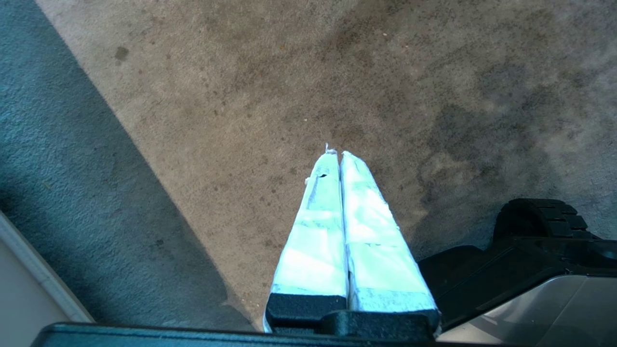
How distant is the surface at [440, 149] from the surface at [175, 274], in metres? Around 0.532 metres.
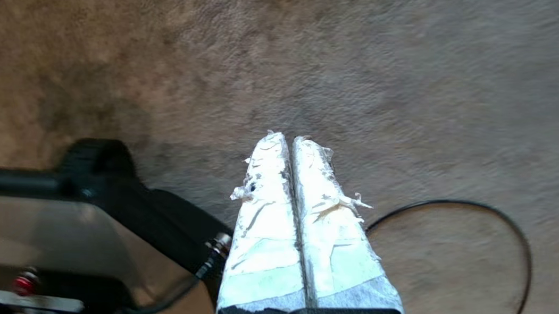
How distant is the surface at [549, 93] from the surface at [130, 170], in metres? Around 0.668 metres.
